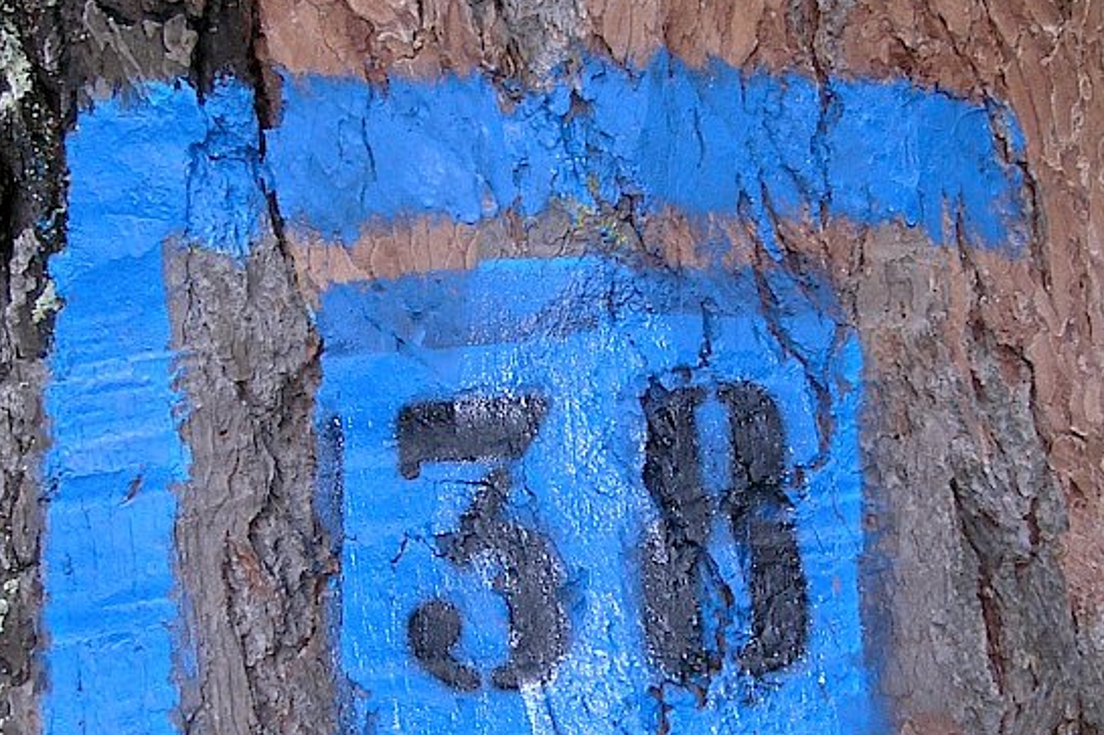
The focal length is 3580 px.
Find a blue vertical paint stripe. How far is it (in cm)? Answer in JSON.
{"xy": [118, 543], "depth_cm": 108.9}
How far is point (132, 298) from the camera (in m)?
1.087
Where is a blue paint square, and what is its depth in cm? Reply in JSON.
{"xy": [594, 543], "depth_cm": 109.5}
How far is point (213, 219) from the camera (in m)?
1.085
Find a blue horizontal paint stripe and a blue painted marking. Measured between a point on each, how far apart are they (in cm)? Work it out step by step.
Blue horizontal paint stripe: at (541, 156), depth ≈ 108.8 cm
Blue painted marking: at (549, 486), depth ≈ 109.2 cm
Offset in the image plane ≈ 10.0 cm
Depth offset = 109.2 - 108.8 = 0.4 cm
Total distance = sqrt(offset in the image plane^2 + depth offset^2) = sqrt(10.0^2 + 0.4^2) = 10.0 cm
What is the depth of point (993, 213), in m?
1.119
